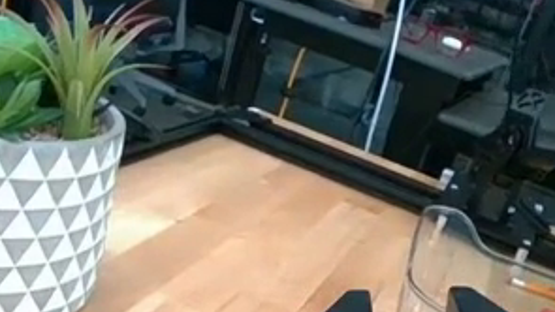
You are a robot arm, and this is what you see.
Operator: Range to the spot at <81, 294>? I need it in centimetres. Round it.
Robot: Roughly 39 cm.
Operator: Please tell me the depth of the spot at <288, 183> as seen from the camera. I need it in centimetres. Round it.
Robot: Roughly 70 cm.
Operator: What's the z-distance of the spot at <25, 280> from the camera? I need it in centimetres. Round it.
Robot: Roughly 35 cm.
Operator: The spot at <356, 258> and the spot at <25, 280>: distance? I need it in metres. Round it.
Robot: Roughly 0.31 m.
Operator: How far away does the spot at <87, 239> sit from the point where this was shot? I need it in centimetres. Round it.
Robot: Roughly 37 cm.
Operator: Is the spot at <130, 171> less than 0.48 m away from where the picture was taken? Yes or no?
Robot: No.
